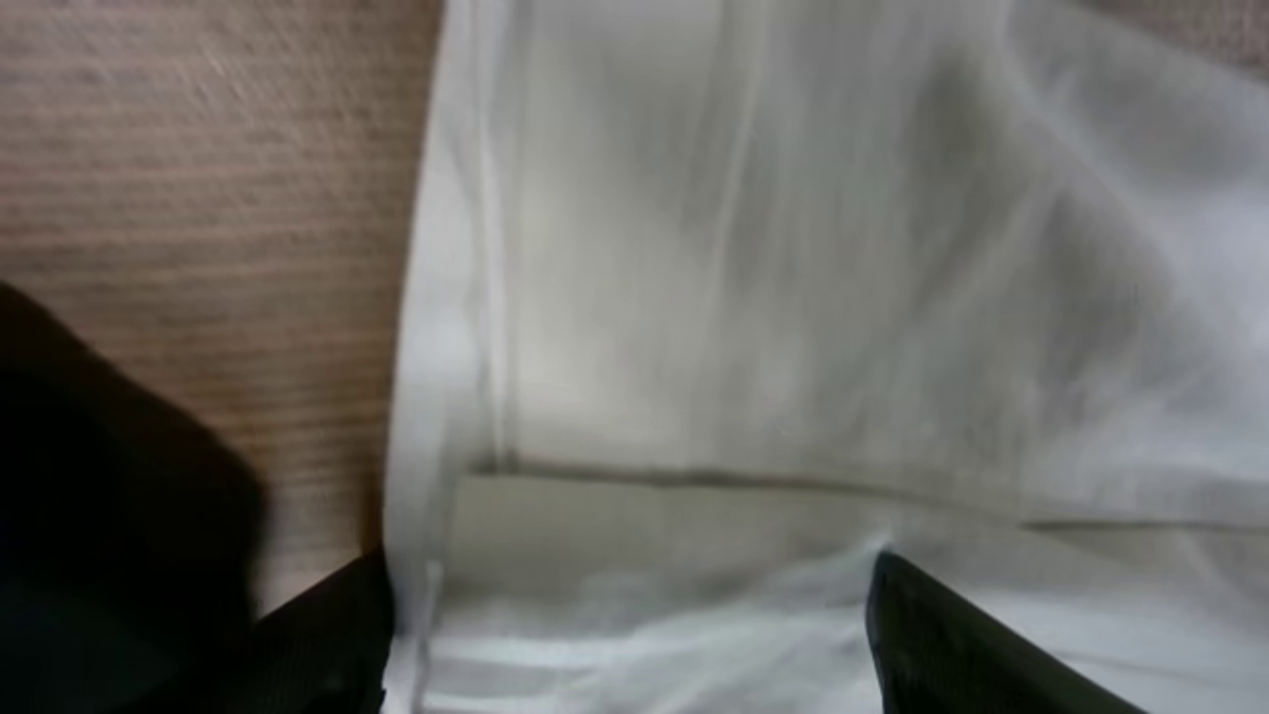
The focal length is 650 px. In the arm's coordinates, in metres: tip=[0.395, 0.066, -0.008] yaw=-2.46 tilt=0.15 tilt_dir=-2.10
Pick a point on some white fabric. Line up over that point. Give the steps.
White fabric: pixel (839, 240)
Going straight down, the gripper lands at: (632, 587)
Error right in the image ~ 0.026 m
Error up in the image ~ 0.050 m
Image right, in the arm's axes = (cos(yaw), sin(yaw)) = (cos(-2.46), sin(-2.46)) = (-0.777, -0.630)
Image up, in the arm's axes = (-sin(yaw), cos(yaw)) = (0.630, -0.777)
Move = error right * image right + error up * image up = 0.026 * (-0.777, -0.630) + 0.050 * (0.630, -0.777) = (0.011, -0.055) m
New position = tip + move = (0.395, 0.066) + (0.011, -0.055) = (0.406, 0.011) m
Length of the move = sqrt(0.011**2 + (-0.055)**2) = 0.056 m
Lined up before moving (within 0.02 m)? 0.056 >= 0.02, so no
